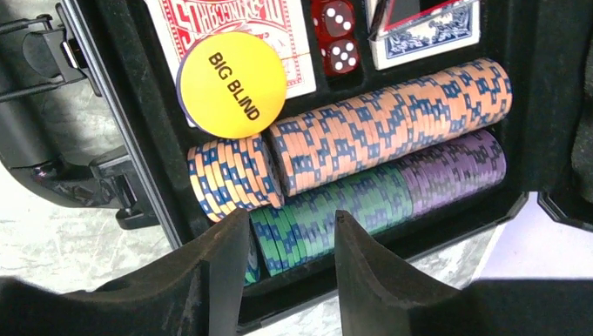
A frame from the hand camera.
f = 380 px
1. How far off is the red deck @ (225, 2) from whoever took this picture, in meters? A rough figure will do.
I'd estimate 0.16 m.
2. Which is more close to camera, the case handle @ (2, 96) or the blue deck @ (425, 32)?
The closer one is the case handle.
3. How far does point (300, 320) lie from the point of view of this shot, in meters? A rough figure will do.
0.29 m.
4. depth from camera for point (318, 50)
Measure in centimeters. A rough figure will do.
Estimated at 19 cm.
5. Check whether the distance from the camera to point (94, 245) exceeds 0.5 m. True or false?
false
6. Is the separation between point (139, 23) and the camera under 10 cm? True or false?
false
